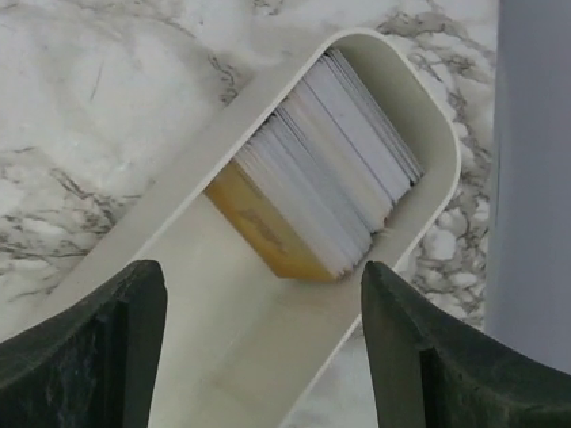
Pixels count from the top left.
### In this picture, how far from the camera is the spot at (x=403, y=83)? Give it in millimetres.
310 mm

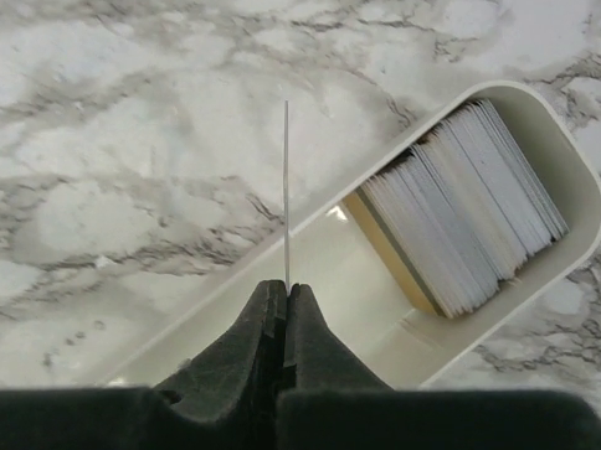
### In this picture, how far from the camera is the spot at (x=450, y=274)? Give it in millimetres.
281 mm

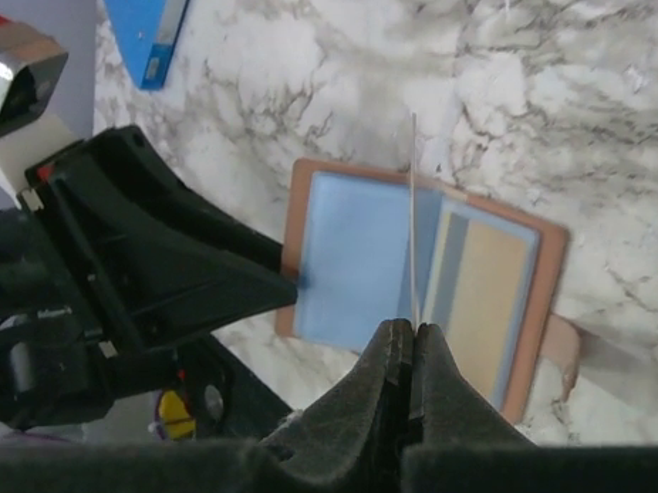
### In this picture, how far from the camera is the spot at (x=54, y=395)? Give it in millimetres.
501 mm

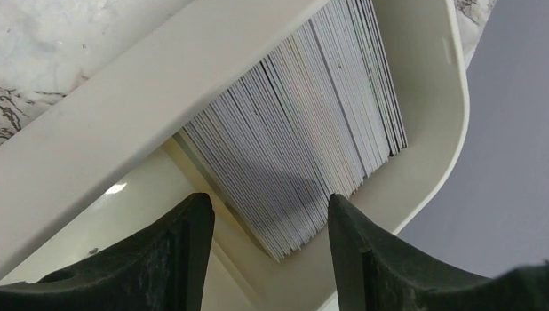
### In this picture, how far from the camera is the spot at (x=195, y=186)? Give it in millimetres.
183 mm

